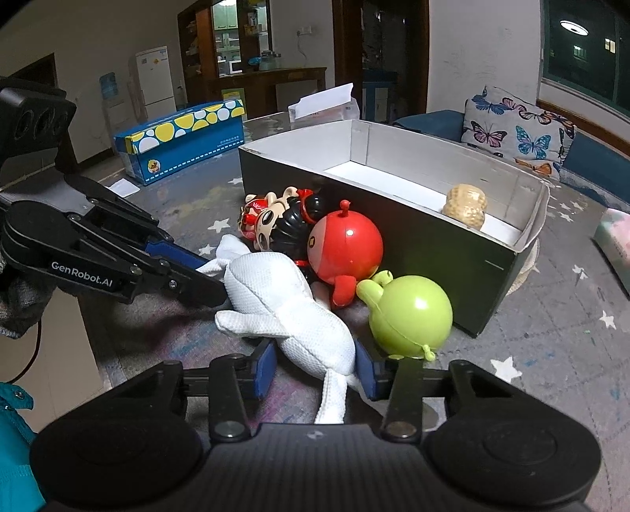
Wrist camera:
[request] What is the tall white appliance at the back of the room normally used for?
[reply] Keeping food and drinks cold
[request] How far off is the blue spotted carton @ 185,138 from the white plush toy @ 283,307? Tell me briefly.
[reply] ~436 mm
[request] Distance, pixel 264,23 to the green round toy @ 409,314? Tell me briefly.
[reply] It comes to 3702 mm.
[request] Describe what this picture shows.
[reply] Black grippers are around a white soft toy on a grey table with white stars, next to other colourful toys and an open box, with a living area behind.
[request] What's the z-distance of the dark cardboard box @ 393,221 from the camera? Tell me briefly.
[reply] Somewhere near 185 mm.
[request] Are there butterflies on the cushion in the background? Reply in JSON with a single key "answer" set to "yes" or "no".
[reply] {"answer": "yes"}
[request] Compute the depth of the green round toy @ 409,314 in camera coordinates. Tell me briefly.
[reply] That's 148 mm.
